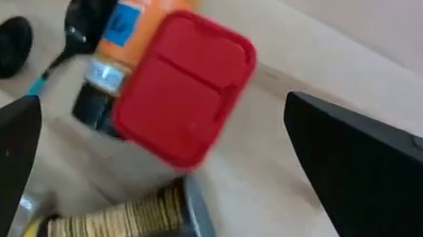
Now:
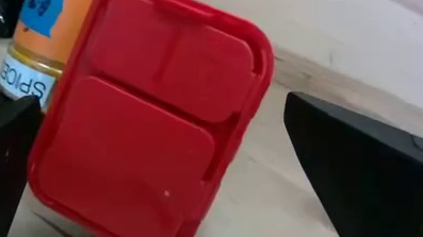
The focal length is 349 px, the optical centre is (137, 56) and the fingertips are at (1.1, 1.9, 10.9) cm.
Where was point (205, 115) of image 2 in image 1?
[215, 83]
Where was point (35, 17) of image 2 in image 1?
[115, 35]
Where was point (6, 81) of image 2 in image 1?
[92, 76]
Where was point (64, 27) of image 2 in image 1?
[133, 41]
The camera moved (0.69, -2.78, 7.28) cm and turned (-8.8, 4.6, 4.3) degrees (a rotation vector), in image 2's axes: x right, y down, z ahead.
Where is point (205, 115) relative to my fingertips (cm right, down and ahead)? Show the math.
Match in image 1: (215, 83)
Lens distortion: small
Corrected for the turn = (215, 83) rotated by (8.8, -4.6, -4.3) degrees = (186, 25)
Shift in y = 25 - 115 = -90 px
Pixels from centre = 25 - 56 = -31 px
Depth = (focal length * move down - pixels from centre * move ahead) / shift = (349 * (-2.78) - (-31) * 7.28) / (-90) = (-970.22 - (-225.68)) / (-90) = -744.54 / (-90) = 8.3 cm
Right of the camera = (x - centre x) * depth / focal length = (205 - 137) * 8.3 / 349 = 1.6 cm
Down from the camera = (y - centre y) * depth / focal length = (115 - 56) * 8.3 / 349 = 1.4 cm
Offset = (right, down, depth) - fingertips = (1.6, 1.4, 8.3) - (1.1, 1.9, 10.9) = (0.5, -0.5, -2.6) cm
Would closing now pinch that exact spot? maybe
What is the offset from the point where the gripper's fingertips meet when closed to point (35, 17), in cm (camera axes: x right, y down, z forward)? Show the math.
Match in image 1: (115, 35)
Lens distortion: small
Corrected for the turn = (115, 35) rotated by (8.8, -4.6, -4.3) degrees = (82, -17)
Shift in x = 82 - 35 = 47 px
Pixels from centre = 82 - 137 = -55 px
Depth = (focal length * move right - pixels from centre * move ahead) / shift = (349 * 0.69 - (-55) * 7.28) / 47 = (240.81 - (-400.4)) / 47 = 641.21 / 47 = 13.6 cm
Right of the camera = (x - centre x) * depth / focal length = (35 - 137) * 13.6 / 349 = -4.0 cm
Down from the camera = (y - centre y) * depth / focal length = (17 - 56) * 13.6 / 349 = -1.5 cm
Offset = (right, down, depth) - fingertips = (-4.0, -1.5, 13.6) - (1.1, 1.9, 10.9) = (-5.1, -3.4, 2.7) cm
Would closing now pinch that exact spot? no
